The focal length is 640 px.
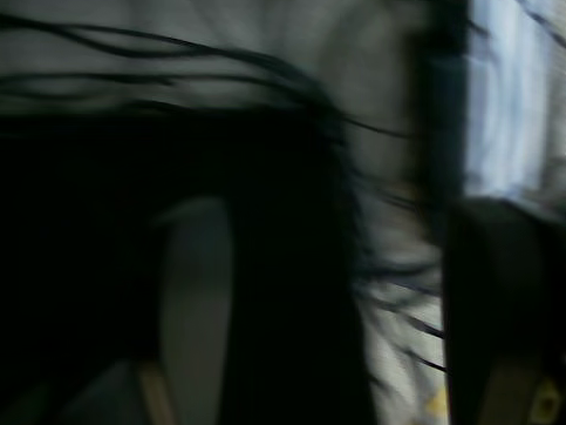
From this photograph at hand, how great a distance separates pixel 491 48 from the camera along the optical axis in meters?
0.601

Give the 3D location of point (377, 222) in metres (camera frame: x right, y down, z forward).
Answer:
(0.106, 0.012, 0.695)

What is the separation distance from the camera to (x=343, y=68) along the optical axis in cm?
63.1

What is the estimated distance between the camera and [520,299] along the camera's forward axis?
79mm

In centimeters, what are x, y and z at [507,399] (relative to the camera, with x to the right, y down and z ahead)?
(3.0, 2.5, 8.1)

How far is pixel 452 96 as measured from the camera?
62.0cm

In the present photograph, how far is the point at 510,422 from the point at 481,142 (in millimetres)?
590

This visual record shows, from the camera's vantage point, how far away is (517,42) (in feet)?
1.975

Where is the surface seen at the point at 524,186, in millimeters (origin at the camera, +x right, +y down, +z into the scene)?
(259, -28, 664)

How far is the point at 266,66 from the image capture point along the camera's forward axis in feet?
2.085

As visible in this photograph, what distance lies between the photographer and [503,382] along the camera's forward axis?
3.17 inches

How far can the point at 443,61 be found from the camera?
1.990 feet

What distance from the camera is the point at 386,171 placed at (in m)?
0.667
